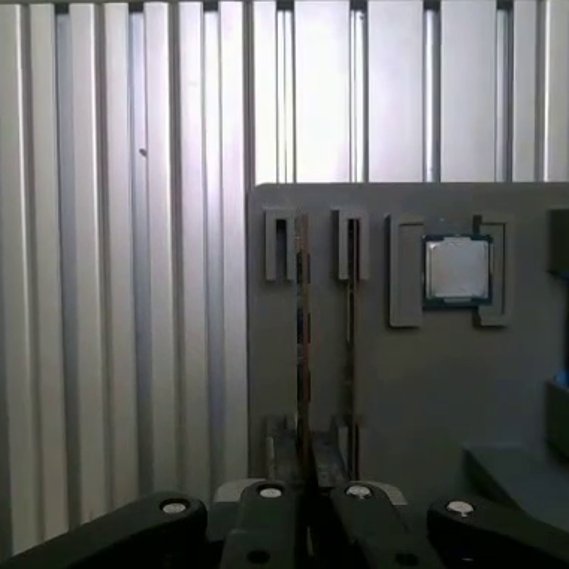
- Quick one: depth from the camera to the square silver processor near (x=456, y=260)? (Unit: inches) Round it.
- 12 inches from the camera.
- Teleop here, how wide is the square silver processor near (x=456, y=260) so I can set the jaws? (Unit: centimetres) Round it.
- It's about 3 centimetres across.
